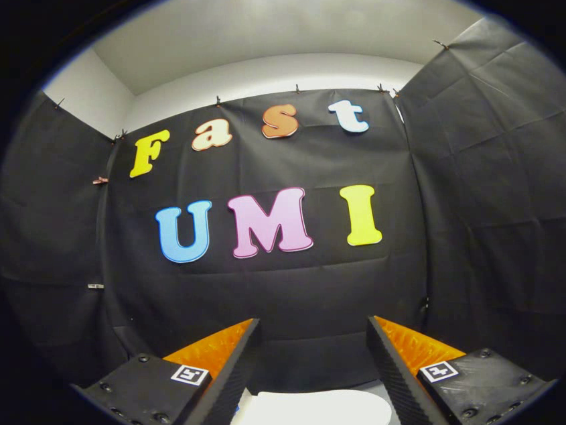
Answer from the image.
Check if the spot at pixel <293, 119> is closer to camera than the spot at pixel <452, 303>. no
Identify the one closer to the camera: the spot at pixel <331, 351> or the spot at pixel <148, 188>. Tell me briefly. The spot at pixel <331, 351> sits closer.
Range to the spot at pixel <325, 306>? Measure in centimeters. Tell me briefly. Somewhere near 82.6 cm.
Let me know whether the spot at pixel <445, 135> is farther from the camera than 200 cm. no
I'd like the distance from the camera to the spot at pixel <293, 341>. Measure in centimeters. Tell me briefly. Somewhere near 79.2 cm.
